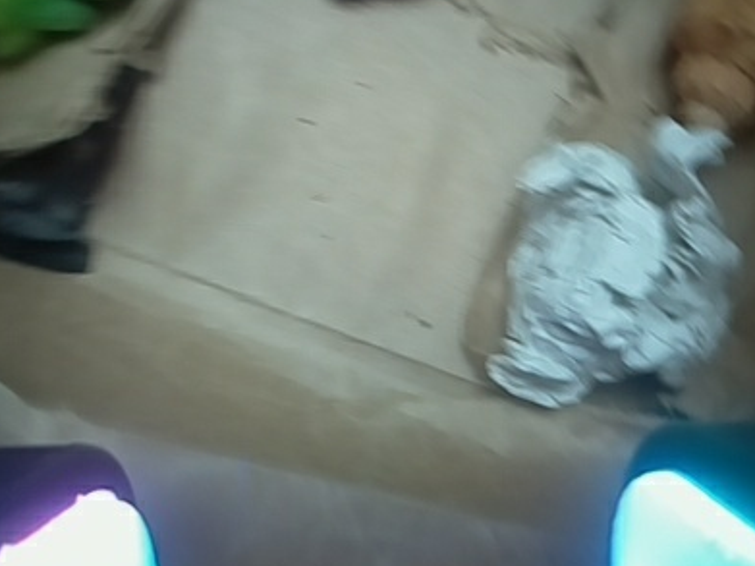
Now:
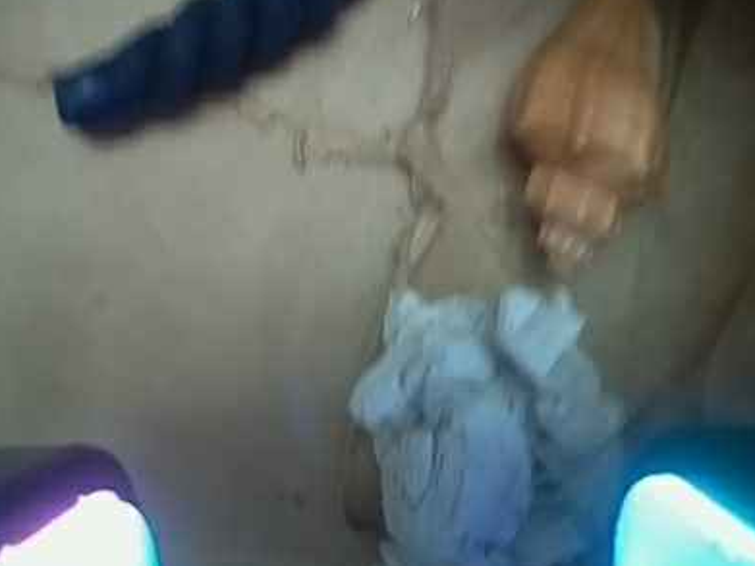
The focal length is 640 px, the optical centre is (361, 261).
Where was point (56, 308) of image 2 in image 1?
[278, 113]
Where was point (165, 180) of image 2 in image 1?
[382, 39]
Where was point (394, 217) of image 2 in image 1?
[555, 101]
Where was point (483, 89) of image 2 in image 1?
[649, 16]
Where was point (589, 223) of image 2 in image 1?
[727, 99]
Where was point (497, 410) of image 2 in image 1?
[630, 208]
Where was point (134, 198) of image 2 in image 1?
[355, 47]
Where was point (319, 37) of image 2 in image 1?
out of view
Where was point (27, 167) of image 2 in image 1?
[284, 6]
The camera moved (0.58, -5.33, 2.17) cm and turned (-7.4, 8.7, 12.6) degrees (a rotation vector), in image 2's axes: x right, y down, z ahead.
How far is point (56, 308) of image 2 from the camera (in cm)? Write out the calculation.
Match in image 1: (278, 113)
Lens distortion: small
With the camera's turn undone = (278, 113) rotated by (7.4, -8.7, -12.6) degrees = (129, 51)
Parallax in y = 51 − 308 = -257 px
Pixels from centre = 51 − 261 = -210 px
Depth = (focal length × move down − pixels from centre × move ahead) / parallax = (640 × (-5.33) − (-210) × 2.17) / (-257) = (-3411.2 − (-455.7)) / (-257) = -2955.5 / (-257) = 11.5 cm
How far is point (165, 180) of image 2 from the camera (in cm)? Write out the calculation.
Match in image 1: (382, 39)
Lens distortion: small
With the camera's turn undone = (382, 39) rotated by (7.4, -8.7, -12.6) degrees = (221, -50)
Parallax in y = -50 − 180 = -230 px
Pixels from centre = -50 − 261 = -311 px
Depth = (focal length × move down − pixels from centre × move ahead) / parallax = (640 × (-5.33) − (-311) × 2.17) / (-230) = (-3411.2 − (-674.87)) / (-230) = -2736.33 / (-230) = 11.9 cm
